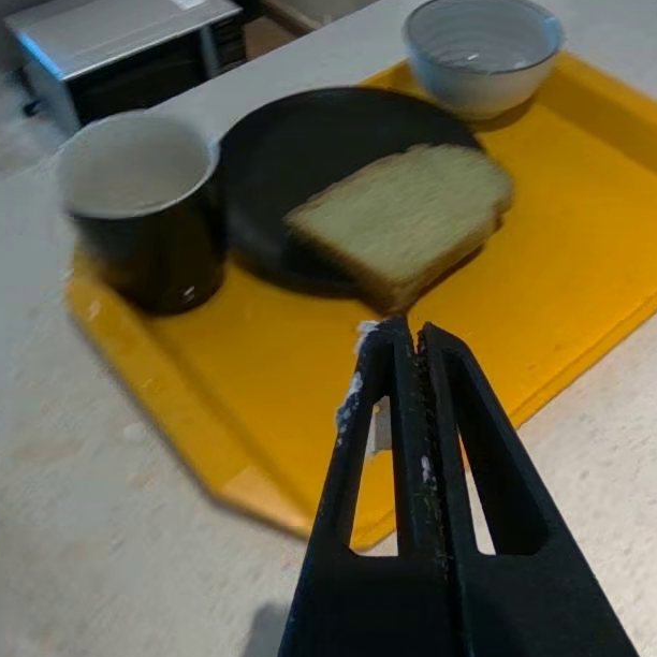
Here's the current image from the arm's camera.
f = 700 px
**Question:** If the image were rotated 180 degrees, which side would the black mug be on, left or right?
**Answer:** right

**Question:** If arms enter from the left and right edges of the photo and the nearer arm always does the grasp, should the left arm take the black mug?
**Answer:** yes

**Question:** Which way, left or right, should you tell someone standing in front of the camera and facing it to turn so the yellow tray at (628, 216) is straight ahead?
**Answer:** left

